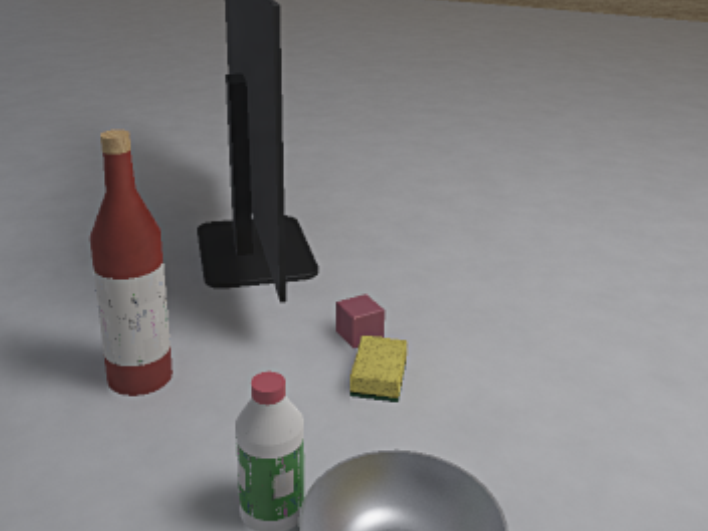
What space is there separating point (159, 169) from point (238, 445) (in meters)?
0.955

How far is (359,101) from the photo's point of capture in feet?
6.591

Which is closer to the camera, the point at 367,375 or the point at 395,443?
the point at 395,443

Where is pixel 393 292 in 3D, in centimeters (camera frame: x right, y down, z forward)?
(5.4, 3.8, 112.0)

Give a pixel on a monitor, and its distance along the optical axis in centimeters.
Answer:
(266, 127), 91.9 centimeters

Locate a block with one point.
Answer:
(359, 318)

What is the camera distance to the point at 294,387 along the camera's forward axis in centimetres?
92.0

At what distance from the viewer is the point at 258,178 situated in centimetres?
105.0

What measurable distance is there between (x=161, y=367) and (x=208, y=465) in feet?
0.491

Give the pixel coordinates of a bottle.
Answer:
(129, 278)

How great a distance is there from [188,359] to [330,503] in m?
0.318

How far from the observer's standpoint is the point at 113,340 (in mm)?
868

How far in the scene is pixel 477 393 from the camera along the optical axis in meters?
0.919

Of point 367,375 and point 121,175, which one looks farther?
point 367,375

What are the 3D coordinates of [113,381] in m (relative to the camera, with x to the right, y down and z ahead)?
(-0.275, 0.132, 0.897)

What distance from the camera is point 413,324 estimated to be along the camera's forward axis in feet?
3.430

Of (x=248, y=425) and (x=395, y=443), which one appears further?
(x=395, y=443)

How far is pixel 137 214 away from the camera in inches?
32.24

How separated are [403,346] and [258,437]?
0.301 metres

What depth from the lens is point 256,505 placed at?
0.716 meters
